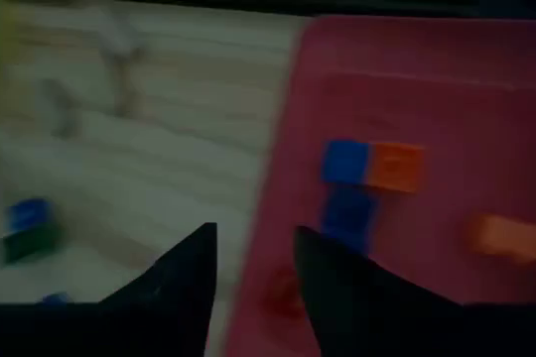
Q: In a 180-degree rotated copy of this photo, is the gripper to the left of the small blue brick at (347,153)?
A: no
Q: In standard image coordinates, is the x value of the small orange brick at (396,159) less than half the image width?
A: no
